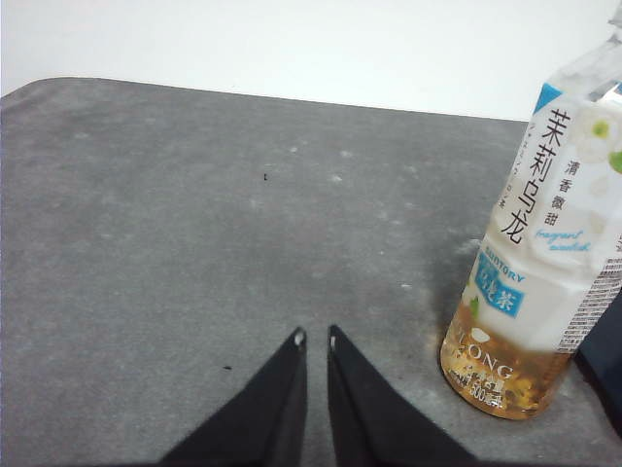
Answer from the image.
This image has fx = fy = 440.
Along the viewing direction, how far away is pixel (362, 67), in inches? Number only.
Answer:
26.2
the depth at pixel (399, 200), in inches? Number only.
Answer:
17.7
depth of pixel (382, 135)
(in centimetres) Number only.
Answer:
60.3
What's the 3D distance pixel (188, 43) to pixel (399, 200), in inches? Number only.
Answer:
16.2
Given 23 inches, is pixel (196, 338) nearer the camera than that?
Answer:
Yes.
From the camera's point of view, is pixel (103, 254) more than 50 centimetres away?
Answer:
No.
